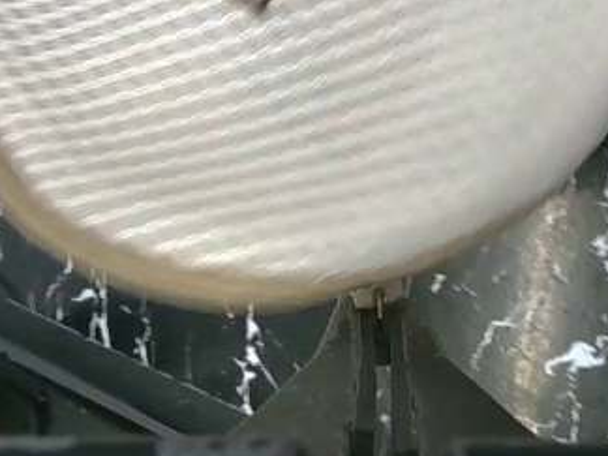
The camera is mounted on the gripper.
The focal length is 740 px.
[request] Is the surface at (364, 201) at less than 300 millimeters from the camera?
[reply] Yes
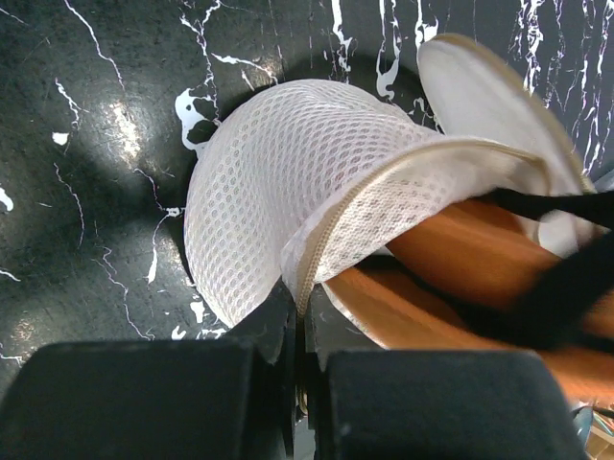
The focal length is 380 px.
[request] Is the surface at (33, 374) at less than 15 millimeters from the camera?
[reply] No
